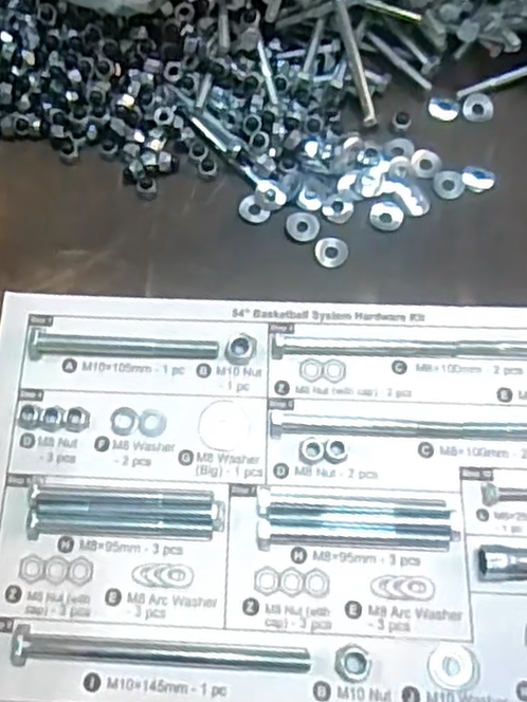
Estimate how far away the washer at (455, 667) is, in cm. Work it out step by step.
Opposite edges: (427, 667), (477, 667)
Actual size ≈ 2.5 cm
Size in pixels = 477 − 427 = 50 px
Focal length ≈ 750 px
Depth = focal length × actual size / size in pixels = 750 × 2.5 / 50 = 37.5 cm
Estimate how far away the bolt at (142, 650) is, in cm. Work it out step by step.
Opposite edges: (11, 644), (310, 654)
Actual size ≈ 15.2 cm
Size in pixels = √((310 − 11)² + (654 − 644)²) = 299 px
Depth = focal length × actual size / size in pixels = 750 × 15.2 / 299 = 38.1 cm
